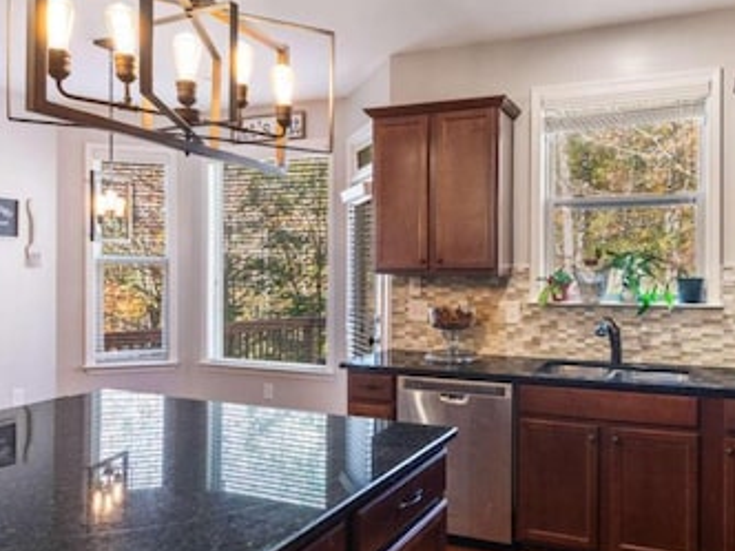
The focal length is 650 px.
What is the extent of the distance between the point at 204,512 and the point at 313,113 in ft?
13.9

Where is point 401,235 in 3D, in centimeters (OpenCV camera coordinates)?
(22, -23, 378)

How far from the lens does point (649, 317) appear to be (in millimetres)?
3393

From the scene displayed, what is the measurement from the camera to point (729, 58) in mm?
3221

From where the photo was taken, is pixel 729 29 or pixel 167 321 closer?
pixel 729 29

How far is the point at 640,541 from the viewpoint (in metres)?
2.84

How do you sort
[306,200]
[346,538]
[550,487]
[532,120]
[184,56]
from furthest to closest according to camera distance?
[306,200] → [532,120] → [550,487] → [184,56] → [346,538]

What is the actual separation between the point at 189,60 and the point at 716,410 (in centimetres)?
249

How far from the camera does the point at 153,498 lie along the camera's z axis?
4.69ft

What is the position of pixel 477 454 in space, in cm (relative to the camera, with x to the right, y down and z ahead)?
(56, 90, 320)

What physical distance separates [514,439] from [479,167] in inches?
58.1

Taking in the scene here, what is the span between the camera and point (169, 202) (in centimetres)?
561

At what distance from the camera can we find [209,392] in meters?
5.59

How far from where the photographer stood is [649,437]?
281 cm

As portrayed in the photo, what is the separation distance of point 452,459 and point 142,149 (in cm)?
380

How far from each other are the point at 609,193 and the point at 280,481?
2755 mm

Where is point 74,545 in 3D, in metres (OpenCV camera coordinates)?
(-0.51, 0.47, 1.20)

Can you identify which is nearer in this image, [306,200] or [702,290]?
[702,290]

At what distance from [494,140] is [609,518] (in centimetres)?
202

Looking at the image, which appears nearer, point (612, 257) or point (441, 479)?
point (441, 479)

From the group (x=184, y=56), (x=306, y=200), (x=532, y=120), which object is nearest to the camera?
(x=184, y=56)

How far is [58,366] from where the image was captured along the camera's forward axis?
553 centimetres

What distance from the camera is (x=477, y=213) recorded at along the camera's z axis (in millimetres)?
3560
